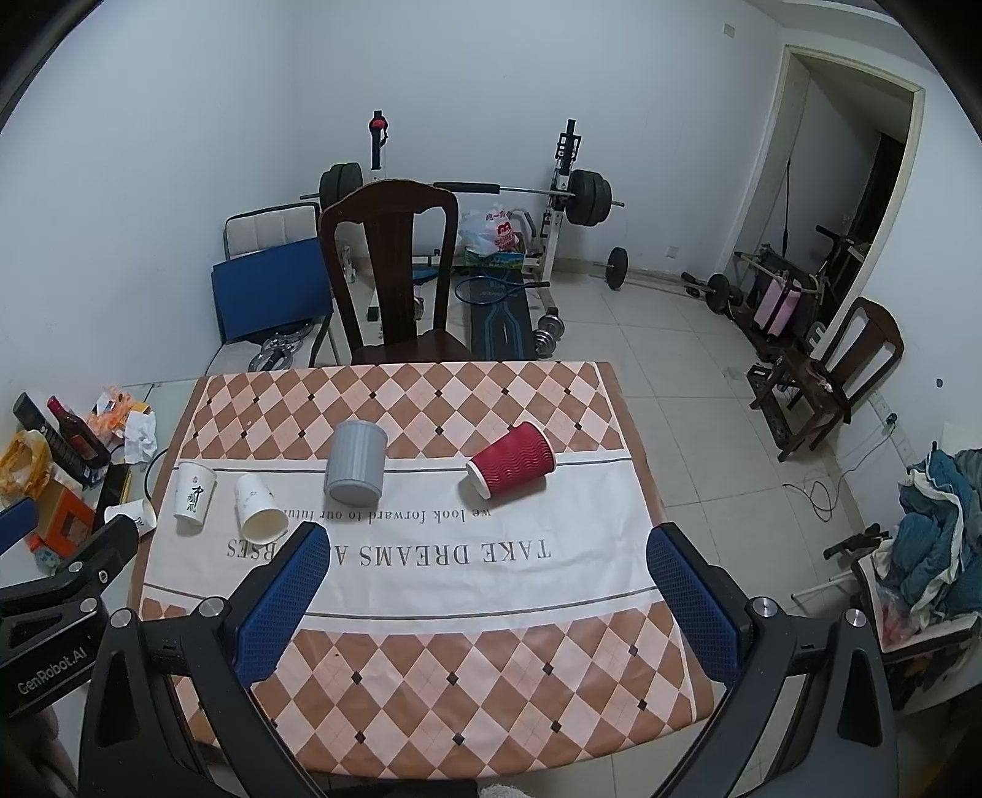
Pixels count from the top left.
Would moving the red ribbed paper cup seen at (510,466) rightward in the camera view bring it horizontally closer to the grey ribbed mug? no
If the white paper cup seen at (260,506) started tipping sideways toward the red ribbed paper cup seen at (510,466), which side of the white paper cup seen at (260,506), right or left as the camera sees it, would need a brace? right
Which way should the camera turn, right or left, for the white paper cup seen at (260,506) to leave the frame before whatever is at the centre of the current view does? right
